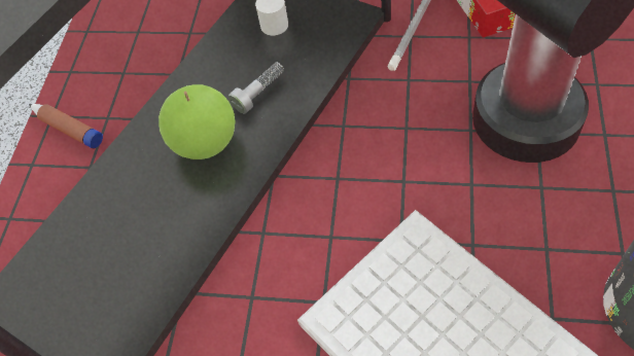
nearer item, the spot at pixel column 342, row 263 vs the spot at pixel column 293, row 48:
spot at pixel column 342, row 263
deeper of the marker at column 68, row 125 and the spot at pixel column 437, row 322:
marker at column 68, row 125
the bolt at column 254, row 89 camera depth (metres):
0.601
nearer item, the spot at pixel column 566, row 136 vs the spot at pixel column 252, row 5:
spot at pixel column 566, row 136
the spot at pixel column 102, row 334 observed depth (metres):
0.504
